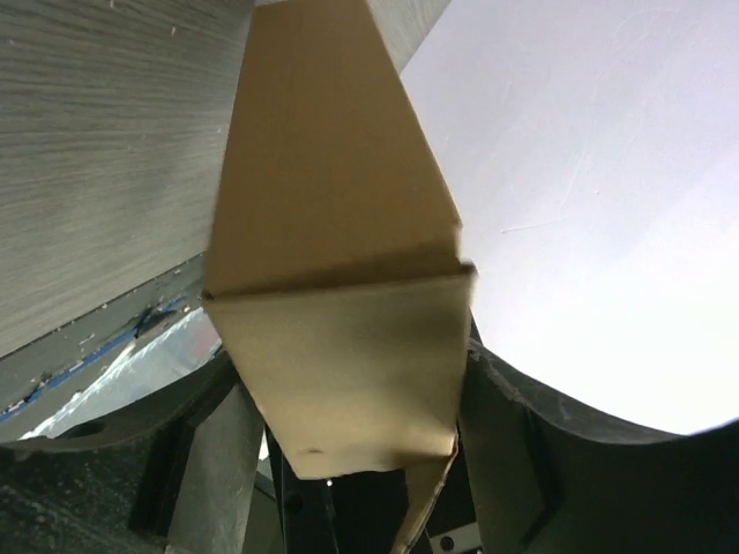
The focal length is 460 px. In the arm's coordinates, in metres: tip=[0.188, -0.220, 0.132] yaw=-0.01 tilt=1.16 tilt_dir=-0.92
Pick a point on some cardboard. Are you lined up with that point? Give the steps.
Cardboard: at (340, 283)
Going straight down, the gripper lands at: (44, 116)
Error right in the image ≈ 0.018 m
Error up in the image ≈ 0.063 m (measured in the arm's xy plane; from this camera angle, the point appears below the landing spot)
Image right, in the arm's axes = (cos(yaw), sin(yaw)) = (cos(-0.01), sin(-0.01)) = (1.000, -0.010)
Image up, in the arm's axes = (-sin(yaw), cos(yaw)) = (0.010, 1.000)
Move = error right × image right + error up × image up = 0.018 × (1.000, -0.010) + 0.063 × (0.010, 1.000) = (0.019, 0.063) m
Target = tip + move = (0.188, -0.220) + (0.019, 0.063) = (0.207, -0.157) m
Distance to move = √(0.019² + 0.063²) = 0.066 m
Lined up (within 0.02 m)? 0.066 ≥ 0.02, so no
